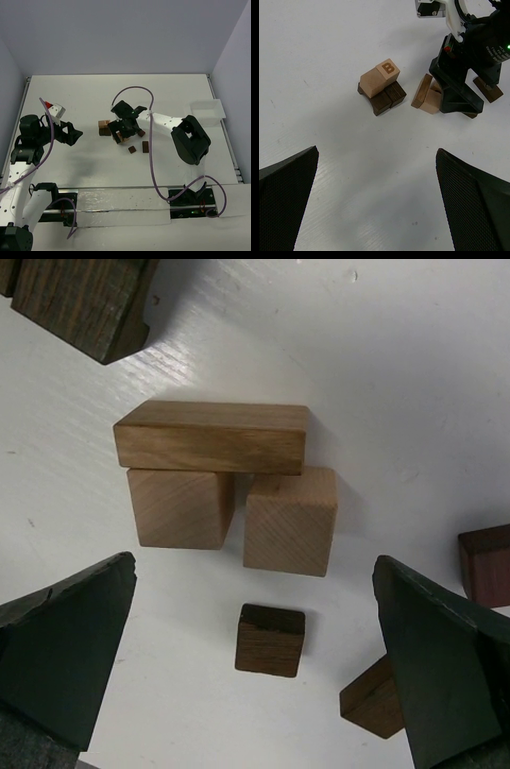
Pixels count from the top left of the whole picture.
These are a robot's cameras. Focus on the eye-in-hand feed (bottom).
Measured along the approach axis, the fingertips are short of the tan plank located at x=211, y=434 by 18mm.
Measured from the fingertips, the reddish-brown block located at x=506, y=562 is 95mm away.
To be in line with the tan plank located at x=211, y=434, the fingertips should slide 12mm to the left.
